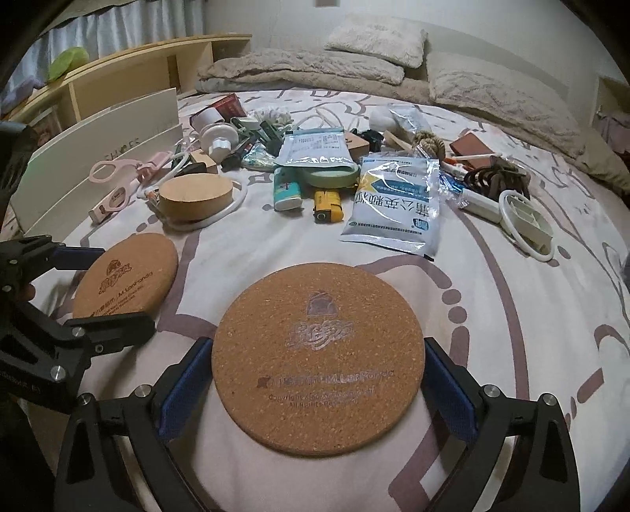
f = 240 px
width of the yellow lighter located at [327, 204] (inches)?
0.8 in
Tell me the distance from the camera to the yellow lighter located at [327, 204]. [inches]
6.9 in
How much distance separates the camera from the blue-white sachet located at [397, 204] (inches)?
6.4 in
